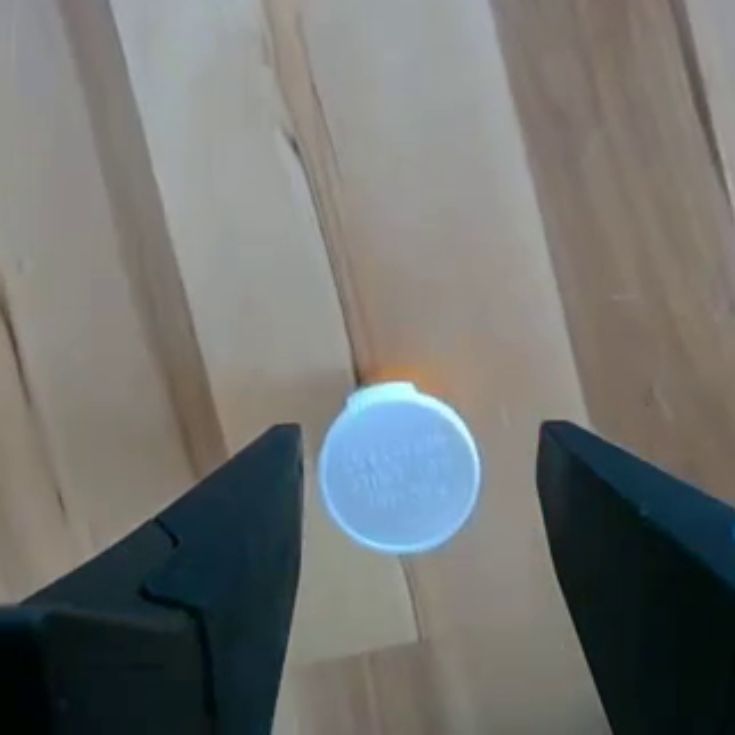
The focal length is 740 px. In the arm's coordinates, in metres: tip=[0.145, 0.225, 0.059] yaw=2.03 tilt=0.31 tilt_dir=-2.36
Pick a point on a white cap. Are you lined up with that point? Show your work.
White cap: pixel (430, 480)
Spot straight below the gripper: (434, 440)
Error right in the picture ≈ -0.001 m
Error up in the picture ≈ -0.006 m
Picture right, in the arm's axes = (cos(yaw), sin(yaw)) = (cos(2.03), sin(2.03)) = (-0.443, 0.896)
Picture up, in the arm's axes = (-sin(yaw), cos(yaw)) = (-0.896, -0.443)
Move = error right × picture right + error up × picture up = -0.001 × (-0.443, 0.896) + (-0.006) × (-0.896, -0.443) = (0.006, 0.002) m
New position = tip + move = (0.145, 0.225) + (0.006, 0.002) = (0.151, 0.227) m
Distance to move = √(0.006² + 0.002²) = 0.006 m
Lined up (within 0.02 m)? 0.006 < 0.02, so yes
